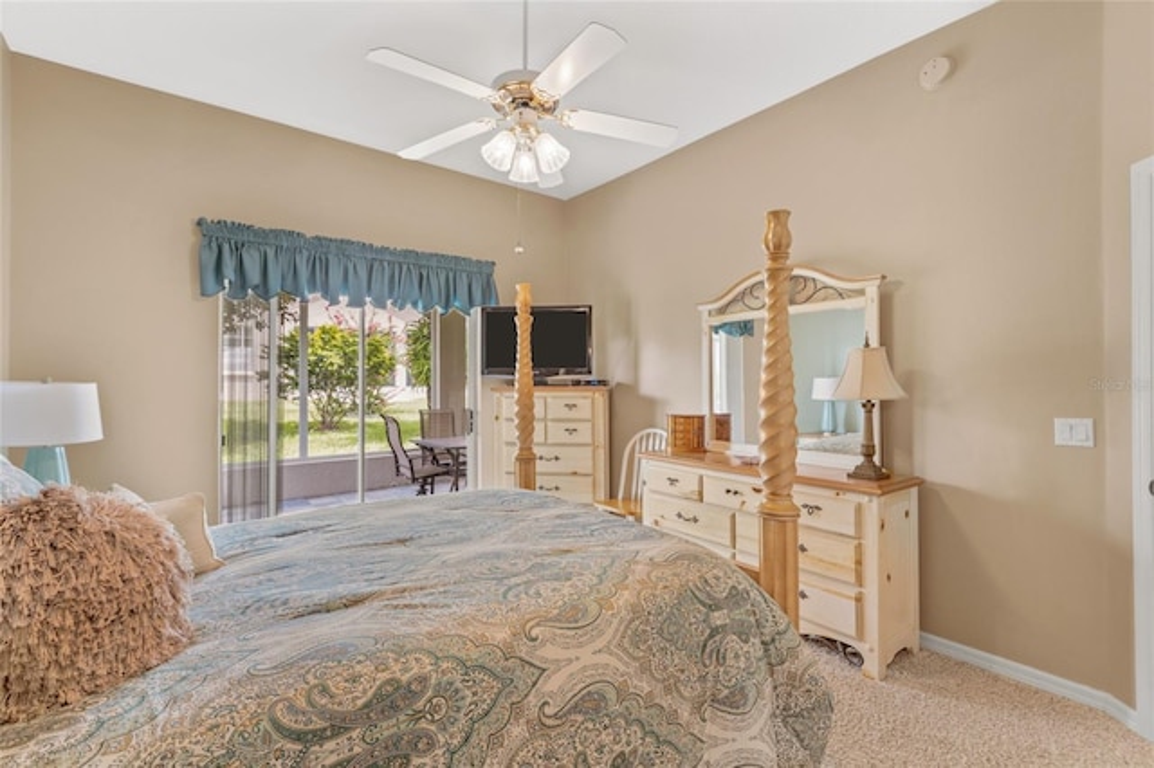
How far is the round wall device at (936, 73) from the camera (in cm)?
254.4
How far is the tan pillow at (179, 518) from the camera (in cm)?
162.2
